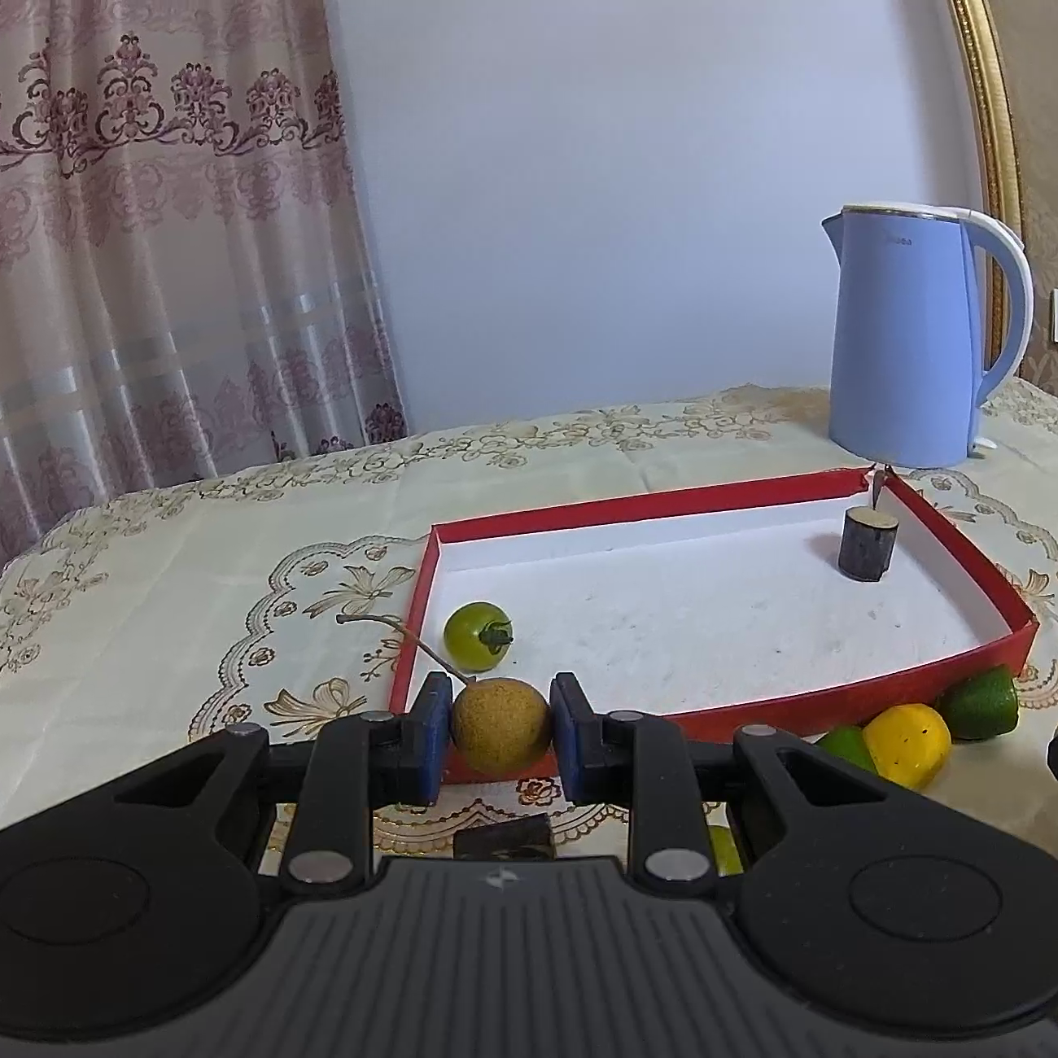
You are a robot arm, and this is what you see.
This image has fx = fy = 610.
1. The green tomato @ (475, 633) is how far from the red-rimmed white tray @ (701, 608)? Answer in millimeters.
128
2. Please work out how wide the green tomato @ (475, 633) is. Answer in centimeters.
3.5
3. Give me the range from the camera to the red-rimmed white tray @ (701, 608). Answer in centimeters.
32.4
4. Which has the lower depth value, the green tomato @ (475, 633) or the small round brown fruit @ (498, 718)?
small round brown fruit
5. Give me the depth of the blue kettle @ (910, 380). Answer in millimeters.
421
